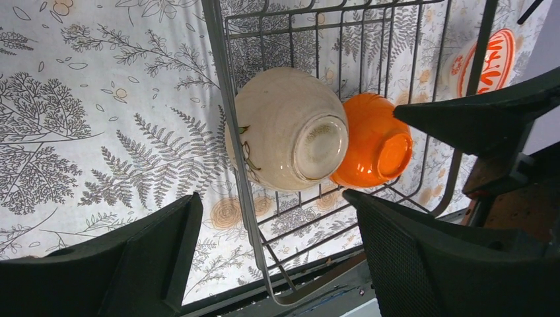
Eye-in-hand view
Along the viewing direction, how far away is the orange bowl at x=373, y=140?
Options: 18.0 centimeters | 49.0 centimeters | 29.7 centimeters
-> 29.7 centimeters
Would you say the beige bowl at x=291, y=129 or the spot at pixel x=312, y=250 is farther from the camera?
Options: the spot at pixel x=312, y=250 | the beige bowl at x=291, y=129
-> the spot at pixel x=312, y=250
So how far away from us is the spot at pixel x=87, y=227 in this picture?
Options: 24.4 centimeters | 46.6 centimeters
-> 24.4 centimeters
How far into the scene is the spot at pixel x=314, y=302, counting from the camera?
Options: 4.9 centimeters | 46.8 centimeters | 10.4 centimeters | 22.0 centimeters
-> 46.8 centimeters
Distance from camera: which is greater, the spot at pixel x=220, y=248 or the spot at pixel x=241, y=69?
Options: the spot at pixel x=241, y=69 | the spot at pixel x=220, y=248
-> the spot at pixel x=220, y=248
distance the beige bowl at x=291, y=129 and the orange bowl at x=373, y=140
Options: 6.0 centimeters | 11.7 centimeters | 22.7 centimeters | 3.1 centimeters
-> 11.7 centimeters
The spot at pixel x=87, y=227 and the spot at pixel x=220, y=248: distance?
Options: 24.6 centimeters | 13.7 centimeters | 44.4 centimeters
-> 13.7 centimeters
